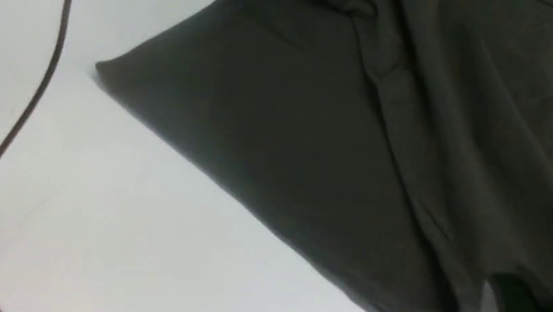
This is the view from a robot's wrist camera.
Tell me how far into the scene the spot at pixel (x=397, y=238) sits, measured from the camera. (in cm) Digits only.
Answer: 45
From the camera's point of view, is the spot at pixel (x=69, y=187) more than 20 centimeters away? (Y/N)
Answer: Y
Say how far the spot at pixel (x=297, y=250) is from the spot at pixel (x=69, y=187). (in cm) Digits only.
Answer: 19
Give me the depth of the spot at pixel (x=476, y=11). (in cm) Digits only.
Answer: 58
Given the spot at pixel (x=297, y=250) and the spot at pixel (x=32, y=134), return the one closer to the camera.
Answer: spot at pixel (x=297, y=250)
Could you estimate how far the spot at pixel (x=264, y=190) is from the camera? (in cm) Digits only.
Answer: 49
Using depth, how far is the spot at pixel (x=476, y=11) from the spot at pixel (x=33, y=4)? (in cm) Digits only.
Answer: 45
